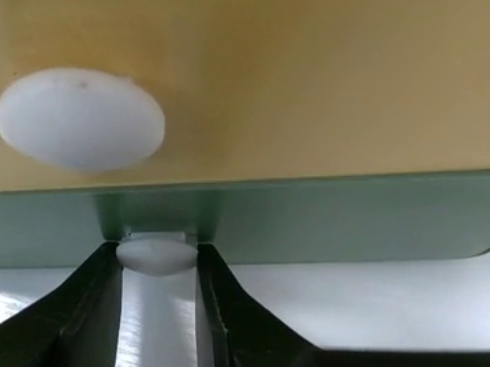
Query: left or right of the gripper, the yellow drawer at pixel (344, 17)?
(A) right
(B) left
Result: A
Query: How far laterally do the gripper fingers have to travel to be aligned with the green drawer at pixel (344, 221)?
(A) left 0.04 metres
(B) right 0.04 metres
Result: B
